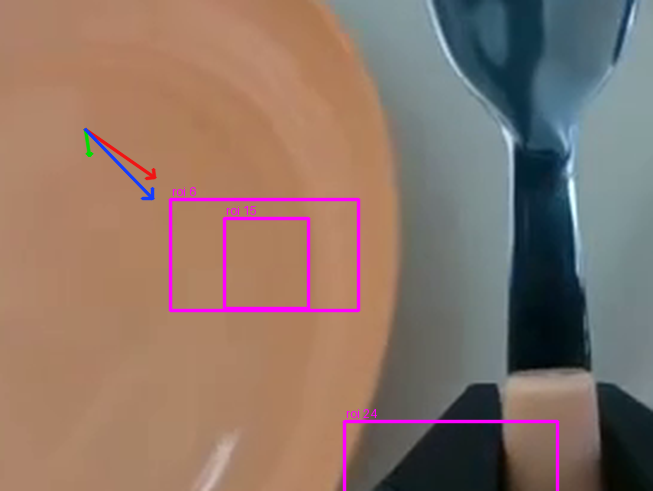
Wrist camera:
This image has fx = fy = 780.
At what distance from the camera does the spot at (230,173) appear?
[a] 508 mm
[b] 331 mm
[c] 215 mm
c
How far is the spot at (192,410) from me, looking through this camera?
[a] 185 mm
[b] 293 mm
a
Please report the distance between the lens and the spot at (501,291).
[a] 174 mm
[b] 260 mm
a
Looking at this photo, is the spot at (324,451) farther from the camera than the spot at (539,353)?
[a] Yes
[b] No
a
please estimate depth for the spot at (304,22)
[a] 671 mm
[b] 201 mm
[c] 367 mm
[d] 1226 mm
b
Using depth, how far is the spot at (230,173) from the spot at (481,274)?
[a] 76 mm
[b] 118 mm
a
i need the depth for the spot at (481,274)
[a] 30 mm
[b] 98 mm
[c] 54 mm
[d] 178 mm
d
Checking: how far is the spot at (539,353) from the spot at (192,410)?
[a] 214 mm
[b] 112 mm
b
